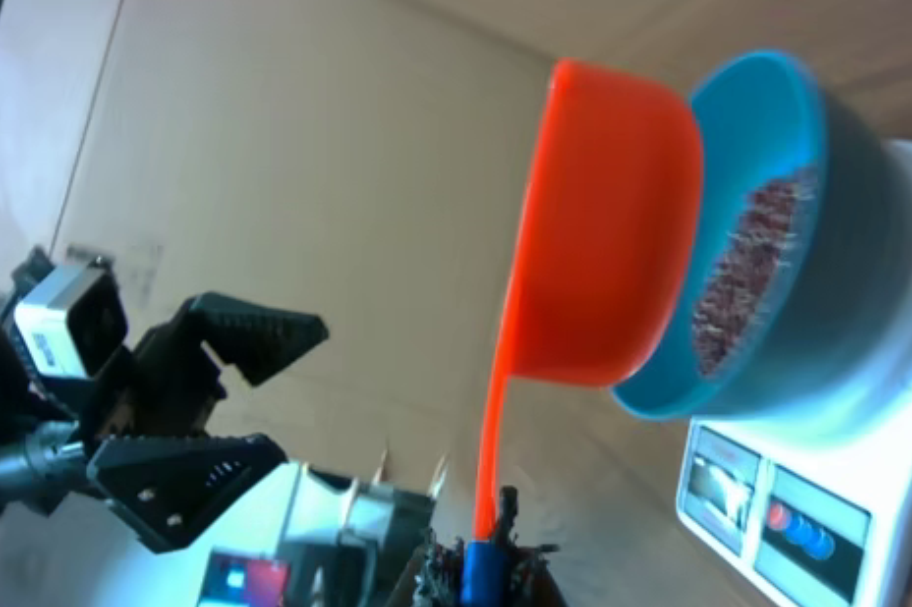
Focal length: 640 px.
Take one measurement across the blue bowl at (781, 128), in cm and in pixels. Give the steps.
Real size ~ 12.4 cm
Edge pixels: (737, 414), (825, 92)
Size in pixels = sqrt((825 - 737)**2 + (414 - 92)**2) = 334 px
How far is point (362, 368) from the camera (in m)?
1.09
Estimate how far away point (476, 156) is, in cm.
102.4
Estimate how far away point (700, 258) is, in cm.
37.0
